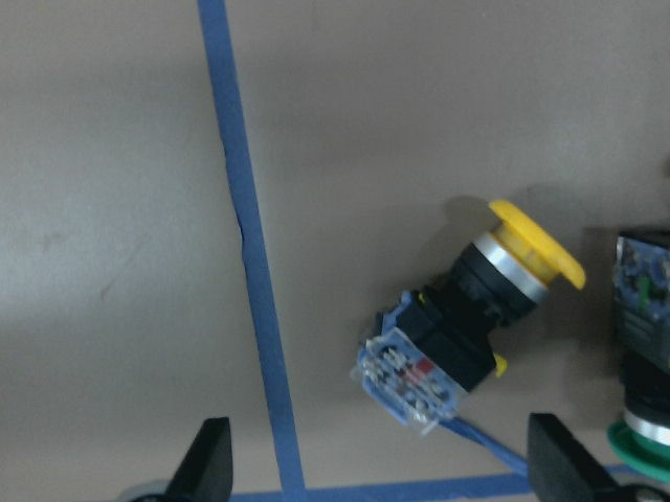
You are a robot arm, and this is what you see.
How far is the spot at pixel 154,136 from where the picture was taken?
Approximately 18.3 cm.
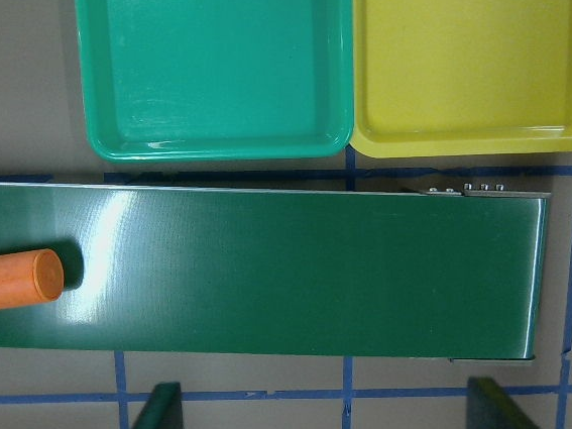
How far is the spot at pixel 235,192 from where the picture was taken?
Approximately 40.6 cm.
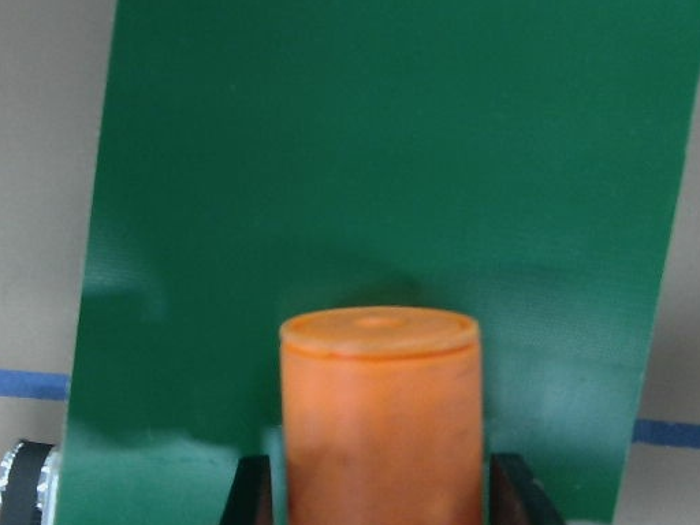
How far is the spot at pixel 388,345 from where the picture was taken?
Approximately 13.4 cm.
